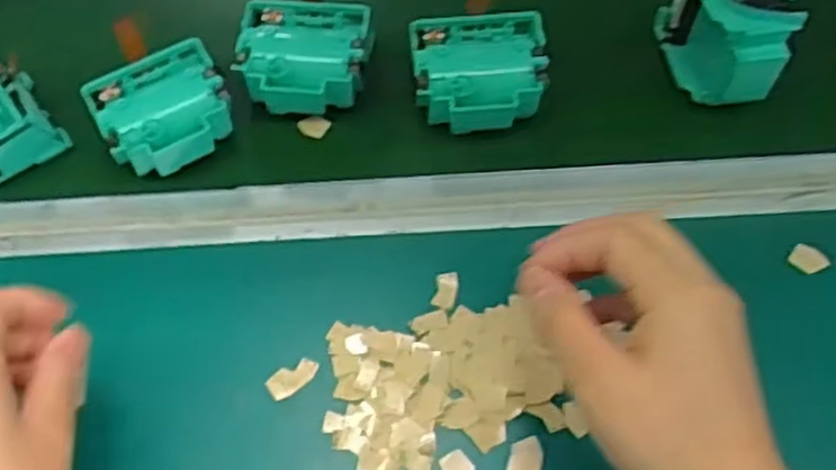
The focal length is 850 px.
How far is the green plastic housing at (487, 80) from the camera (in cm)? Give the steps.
Endpoints: (412, 65), (549, 65)
True size ≈ 8.0 cm
Apparent size = 549 - 412 = 137 px
Distance = focal length · true size / apparent size = 850 · 8.0 / 137 = 49.6 cm
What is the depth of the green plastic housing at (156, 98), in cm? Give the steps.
Endpoints: (102, 139), (224, 80)
True size ≈ 7.9 cm
Apparent size = √((224 - 102)² + (139 - 80)²) = 136 px
Distance = focal length · true size / apparent size = 850 · 7.9 / 136 = 49.4 cm
